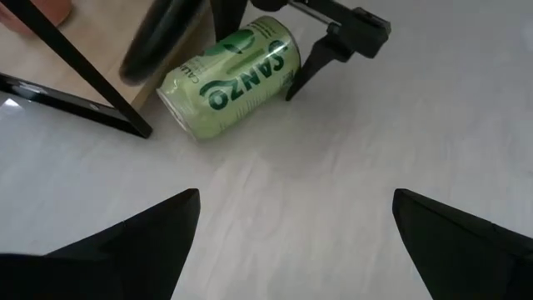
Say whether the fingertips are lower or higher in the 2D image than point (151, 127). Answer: The fingertips are lower in the 2D image.
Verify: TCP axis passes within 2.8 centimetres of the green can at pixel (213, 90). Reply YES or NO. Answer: NO.
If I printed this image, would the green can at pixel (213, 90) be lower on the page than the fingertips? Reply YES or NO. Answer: NO.
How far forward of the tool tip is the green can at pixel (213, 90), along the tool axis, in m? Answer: About 0.122 metres along the axis.
